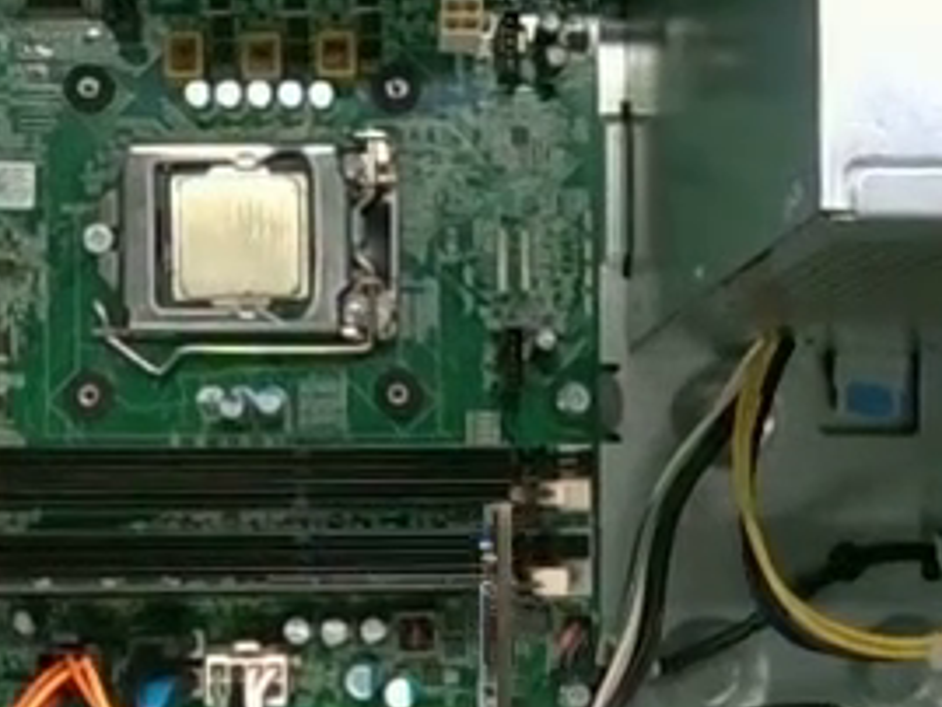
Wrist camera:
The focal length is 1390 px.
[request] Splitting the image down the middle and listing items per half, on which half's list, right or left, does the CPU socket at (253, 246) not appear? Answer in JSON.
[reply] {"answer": "right"}
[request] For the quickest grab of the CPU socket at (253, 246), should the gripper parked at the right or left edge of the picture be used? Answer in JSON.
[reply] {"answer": "left"}
